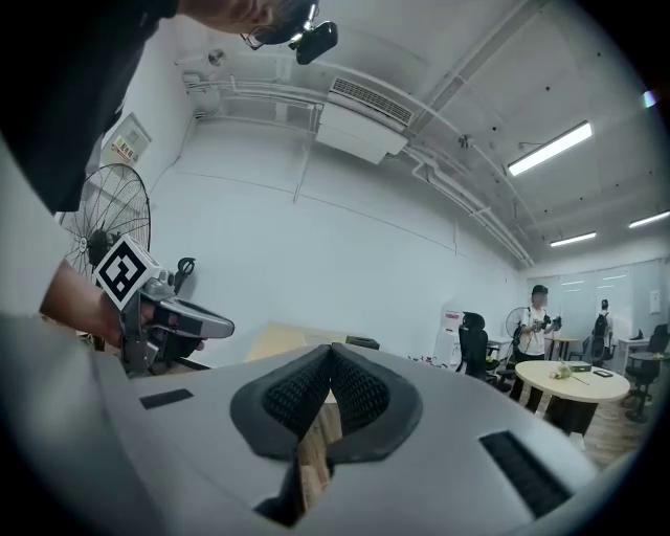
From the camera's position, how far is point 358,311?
1.633 meters

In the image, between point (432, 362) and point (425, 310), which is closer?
point (432, 362)

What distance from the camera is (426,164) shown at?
174.0 centimetres

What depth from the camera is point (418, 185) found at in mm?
2227

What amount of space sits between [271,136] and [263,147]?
8.97 inches

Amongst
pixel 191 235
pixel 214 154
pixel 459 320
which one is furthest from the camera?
pixel 459 320

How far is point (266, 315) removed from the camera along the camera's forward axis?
4.522 feet

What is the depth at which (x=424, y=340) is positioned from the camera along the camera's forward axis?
182.1 cm

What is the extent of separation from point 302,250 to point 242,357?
3.942ft

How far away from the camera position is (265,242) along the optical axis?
4.855 ft

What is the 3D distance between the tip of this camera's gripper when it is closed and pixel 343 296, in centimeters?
153.6

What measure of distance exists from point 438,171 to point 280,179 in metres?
1.899

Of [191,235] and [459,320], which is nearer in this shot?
[191,235]

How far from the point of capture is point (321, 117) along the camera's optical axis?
4.261ft

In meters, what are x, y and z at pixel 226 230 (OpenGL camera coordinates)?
(-1.079, 0.334, -1.384)

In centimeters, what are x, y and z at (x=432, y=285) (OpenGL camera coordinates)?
(136.6, -29.3, -198.6)

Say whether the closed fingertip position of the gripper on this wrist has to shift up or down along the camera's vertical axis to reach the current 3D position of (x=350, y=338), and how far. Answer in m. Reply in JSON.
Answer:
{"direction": "down", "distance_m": 0.439}

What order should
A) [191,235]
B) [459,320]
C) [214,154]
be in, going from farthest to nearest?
1. [459,320]
2. [214,154]
3. [191,235]

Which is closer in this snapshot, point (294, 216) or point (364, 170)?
point (294, 216)

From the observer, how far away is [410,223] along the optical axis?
2038mm

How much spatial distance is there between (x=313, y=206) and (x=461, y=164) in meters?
2.202

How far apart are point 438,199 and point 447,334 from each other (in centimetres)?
215.6

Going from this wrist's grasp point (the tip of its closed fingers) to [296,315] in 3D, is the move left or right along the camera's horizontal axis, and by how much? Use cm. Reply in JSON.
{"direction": "left", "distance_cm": 35.7}

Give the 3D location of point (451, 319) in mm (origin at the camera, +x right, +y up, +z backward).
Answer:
(1604, -763, -1813)

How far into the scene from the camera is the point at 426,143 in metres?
1.564

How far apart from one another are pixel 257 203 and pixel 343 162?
1239mm

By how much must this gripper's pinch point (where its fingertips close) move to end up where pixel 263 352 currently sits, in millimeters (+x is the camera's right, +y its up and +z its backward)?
(-348, -385, -582)
